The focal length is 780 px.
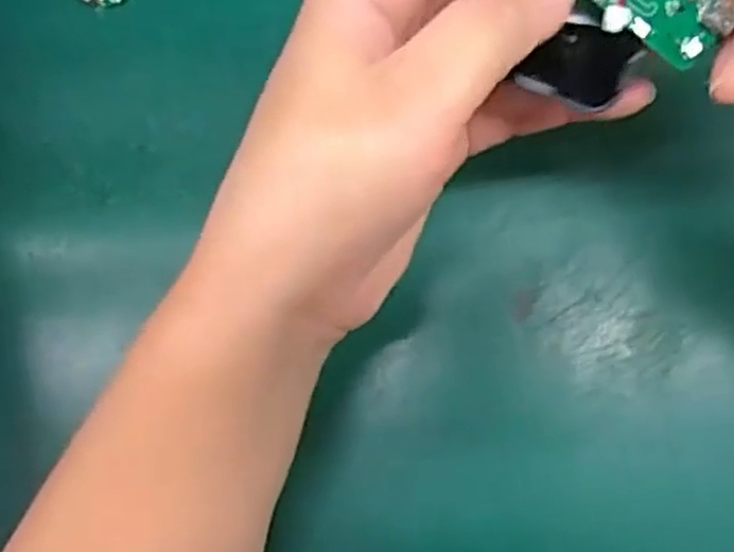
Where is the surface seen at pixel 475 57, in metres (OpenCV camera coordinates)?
(0.025, -0.048, 0.170)

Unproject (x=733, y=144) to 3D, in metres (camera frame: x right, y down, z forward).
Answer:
(0.148, -0.053, 0.299)

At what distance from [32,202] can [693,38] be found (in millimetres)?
245

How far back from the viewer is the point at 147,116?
317mm

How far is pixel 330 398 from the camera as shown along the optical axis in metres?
0.296

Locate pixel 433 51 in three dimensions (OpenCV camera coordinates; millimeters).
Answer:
(15, -49, 168)

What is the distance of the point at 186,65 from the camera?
1.043 ft

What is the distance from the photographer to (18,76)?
1.047ft

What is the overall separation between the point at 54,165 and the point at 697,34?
241mm

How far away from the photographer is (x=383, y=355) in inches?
12.08

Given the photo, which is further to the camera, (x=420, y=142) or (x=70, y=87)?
(x=70, y=87)

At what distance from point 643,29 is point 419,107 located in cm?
6.4

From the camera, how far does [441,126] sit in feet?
0.559

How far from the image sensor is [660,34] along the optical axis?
18.4 centimetres

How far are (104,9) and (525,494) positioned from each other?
26.2 centimetres

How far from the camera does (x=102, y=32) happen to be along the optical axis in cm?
31.9

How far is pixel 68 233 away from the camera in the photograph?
0.310 meters

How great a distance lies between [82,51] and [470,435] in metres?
0.221

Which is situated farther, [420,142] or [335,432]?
[335,432]

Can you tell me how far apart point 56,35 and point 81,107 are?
30 millimetres
